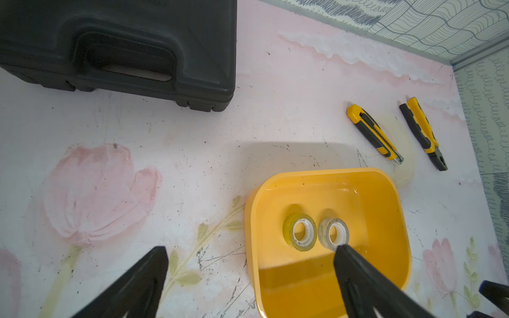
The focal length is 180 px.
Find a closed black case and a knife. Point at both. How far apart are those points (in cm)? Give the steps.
Closed black case: pixel (137, 54), depth ≈ 20.8 cm
Knife: pixel (374, 134), depth ≈ 34.9 cm
Offset in the image plane ≈ 38.0 cm
Depth offset = 34.9 − 20.8 = 14.1 cm
Total distance = √(offset in the image plane² + depth offset²) = √(38.0² + 14.1²) = 40.5 cm
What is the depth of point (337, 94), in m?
0.362
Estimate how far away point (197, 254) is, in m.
0.227
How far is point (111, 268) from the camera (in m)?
0.197
